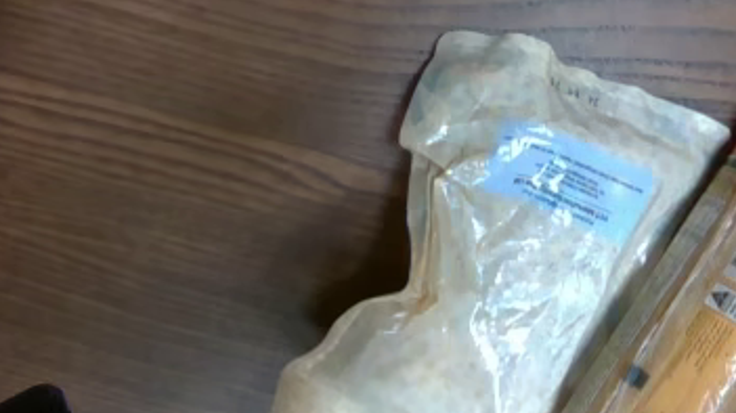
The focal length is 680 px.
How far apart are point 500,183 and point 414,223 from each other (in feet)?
0.130

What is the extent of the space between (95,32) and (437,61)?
6.13 inches

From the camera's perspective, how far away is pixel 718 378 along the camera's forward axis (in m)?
0.265

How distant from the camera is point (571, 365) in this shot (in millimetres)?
315

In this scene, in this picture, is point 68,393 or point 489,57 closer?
point 489,57

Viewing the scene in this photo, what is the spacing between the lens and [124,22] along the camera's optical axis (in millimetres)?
315

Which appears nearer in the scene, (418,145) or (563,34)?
(418,145)

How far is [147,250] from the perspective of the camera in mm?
330

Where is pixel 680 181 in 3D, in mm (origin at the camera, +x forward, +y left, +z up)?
(296, -141, 11)

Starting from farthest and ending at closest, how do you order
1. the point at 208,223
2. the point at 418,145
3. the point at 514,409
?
the point at 208,223 → the point at 514,409 → the point at 418,145

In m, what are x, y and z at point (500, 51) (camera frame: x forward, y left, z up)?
(0.285, -0.057, 0.066)

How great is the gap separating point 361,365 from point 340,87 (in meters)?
0.125

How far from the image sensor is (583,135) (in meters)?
0.278

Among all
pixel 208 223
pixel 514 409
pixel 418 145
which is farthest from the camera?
pixel 208 223

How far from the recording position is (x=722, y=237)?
0.278 metres

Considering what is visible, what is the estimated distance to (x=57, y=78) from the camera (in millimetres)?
320

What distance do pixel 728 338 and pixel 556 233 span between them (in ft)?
0.263

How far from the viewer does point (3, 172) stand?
0.327 meters

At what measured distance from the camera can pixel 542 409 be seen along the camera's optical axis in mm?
311

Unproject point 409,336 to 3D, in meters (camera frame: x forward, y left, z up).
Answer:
(0.279, -0.018, -0.053)

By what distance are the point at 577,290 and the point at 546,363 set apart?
3.6 cm

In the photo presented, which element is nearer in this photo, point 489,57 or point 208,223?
point 489,57

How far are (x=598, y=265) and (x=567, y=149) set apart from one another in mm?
54
